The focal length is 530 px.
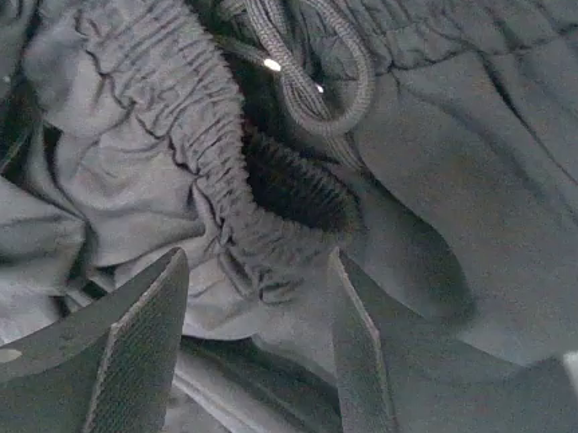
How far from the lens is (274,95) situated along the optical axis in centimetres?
17.0

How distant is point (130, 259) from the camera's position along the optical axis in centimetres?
21.1

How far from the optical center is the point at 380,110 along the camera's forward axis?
15.7 centimetres

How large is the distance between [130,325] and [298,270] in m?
0.10

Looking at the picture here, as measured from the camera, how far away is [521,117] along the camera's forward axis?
0.14 meters

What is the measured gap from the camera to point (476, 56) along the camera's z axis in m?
0.14

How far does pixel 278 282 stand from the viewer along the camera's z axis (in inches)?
7.67

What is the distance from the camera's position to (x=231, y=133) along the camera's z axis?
172 mm

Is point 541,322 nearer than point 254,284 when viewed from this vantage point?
Yes

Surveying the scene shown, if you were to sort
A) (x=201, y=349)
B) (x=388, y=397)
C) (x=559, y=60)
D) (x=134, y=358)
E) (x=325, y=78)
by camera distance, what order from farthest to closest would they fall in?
(x=201, y=349)
(x=325, y=78)
(x=559, y=60)
(x=134, y=358)
(x=388, y=397)

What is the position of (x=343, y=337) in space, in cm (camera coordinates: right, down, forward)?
(1.2, 2.6, 11.5)

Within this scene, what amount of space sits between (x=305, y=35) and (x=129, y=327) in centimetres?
10.2

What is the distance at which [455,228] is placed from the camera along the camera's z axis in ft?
0.52

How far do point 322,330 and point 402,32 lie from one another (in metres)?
0.12

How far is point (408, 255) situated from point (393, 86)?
2.19 inches

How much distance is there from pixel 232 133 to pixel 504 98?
8.3cm

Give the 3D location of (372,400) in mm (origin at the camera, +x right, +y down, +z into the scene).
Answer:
(13, 28, 82)

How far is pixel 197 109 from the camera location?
0.551 feet

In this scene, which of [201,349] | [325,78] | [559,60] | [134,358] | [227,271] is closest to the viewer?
[134,358]

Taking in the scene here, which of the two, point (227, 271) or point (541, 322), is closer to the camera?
point (541, 322)

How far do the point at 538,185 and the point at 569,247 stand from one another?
0.80 inches

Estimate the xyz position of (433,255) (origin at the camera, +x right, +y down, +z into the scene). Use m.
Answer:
(0.046, 0.012, 0.170)
